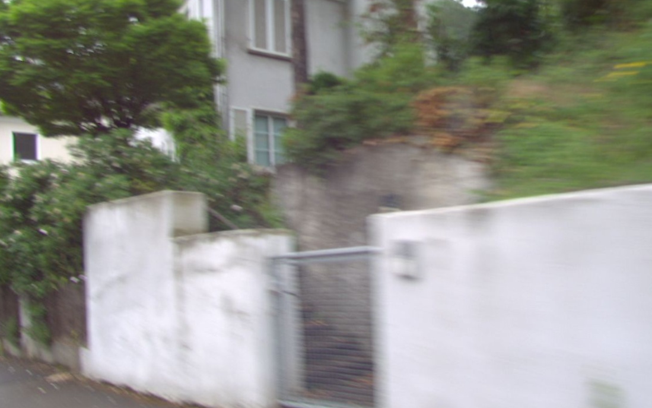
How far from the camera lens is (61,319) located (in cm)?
745

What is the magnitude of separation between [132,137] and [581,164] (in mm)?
6166

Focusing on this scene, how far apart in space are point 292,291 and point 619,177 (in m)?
2.65

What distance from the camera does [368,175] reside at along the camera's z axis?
252 inches

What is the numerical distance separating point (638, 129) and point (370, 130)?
10.6 feet

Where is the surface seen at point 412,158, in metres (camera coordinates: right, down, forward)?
(0.87, -0.44, 6.03)

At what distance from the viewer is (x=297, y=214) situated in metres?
7.06

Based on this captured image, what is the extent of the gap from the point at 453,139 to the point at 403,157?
0.63 metres

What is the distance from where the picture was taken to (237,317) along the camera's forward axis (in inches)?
194

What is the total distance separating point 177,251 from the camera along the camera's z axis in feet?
18.3

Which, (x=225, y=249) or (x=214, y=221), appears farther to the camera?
(x=214, y=221)

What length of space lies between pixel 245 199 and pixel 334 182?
10.9ft

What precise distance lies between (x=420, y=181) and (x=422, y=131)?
527mm

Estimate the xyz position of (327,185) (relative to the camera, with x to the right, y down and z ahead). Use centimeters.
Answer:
(3, -20, 676)

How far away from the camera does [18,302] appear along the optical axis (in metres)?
8.42

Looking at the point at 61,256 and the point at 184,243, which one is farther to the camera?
the point at 61,256

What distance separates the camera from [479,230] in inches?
136

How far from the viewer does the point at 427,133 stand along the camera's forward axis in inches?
233

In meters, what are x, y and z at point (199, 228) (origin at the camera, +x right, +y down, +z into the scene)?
(-1.26, 0.25, 6.01)

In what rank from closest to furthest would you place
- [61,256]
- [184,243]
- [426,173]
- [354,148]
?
[184,243]
[426,173]
[354,148]
[61,256]

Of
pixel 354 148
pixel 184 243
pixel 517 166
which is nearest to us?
pixel 517 166

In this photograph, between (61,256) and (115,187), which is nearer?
(115,187)

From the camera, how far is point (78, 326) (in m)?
7.07
